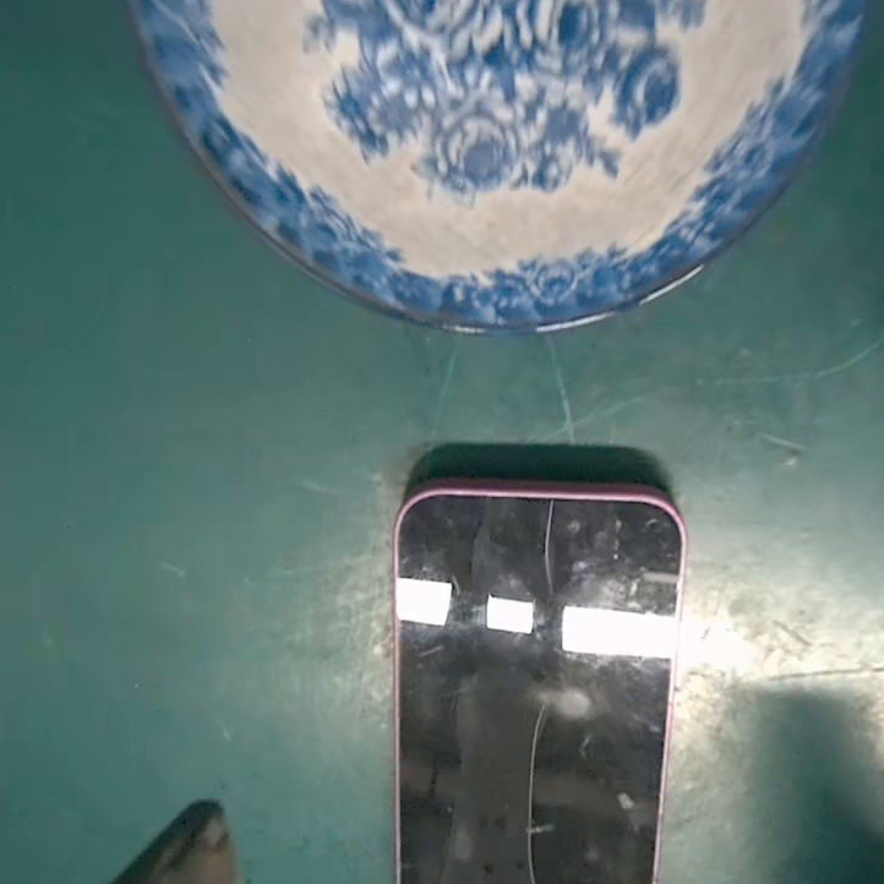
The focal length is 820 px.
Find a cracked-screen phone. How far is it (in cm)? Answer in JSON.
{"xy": [540, 577], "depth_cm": 20.4}
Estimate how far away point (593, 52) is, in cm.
17.3
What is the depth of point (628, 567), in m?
0.203
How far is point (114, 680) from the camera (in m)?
0.216
